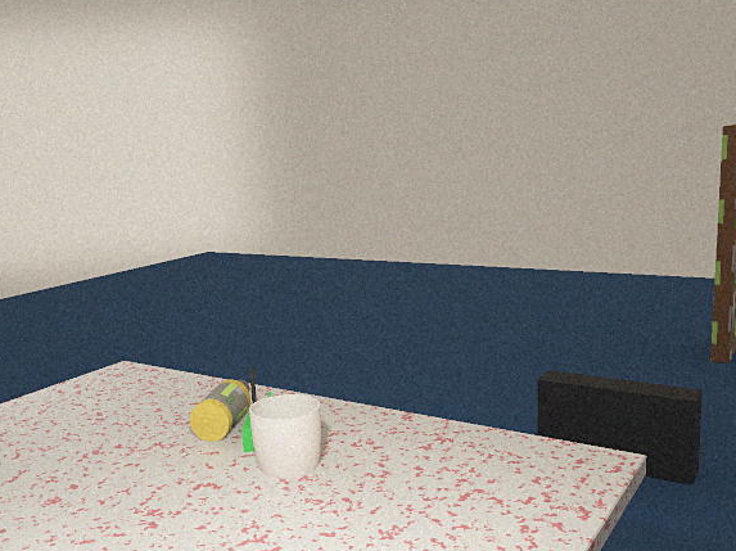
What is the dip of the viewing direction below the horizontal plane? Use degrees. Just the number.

11

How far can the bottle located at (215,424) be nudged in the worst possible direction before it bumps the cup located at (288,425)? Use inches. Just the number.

3.4

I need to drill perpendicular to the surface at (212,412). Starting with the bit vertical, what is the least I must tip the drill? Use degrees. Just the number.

89

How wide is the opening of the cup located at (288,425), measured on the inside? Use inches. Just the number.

3.6

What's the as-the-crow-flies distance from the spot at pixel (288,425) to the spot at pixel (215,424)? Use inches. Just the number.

7.7

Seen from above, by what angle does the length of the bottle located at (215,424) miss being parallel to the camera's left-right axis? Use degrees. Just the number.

81

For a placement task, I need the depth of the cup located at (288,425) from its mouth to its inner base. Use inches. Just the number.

3.2

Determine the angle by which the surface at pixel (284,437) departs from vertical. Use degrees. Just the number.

2

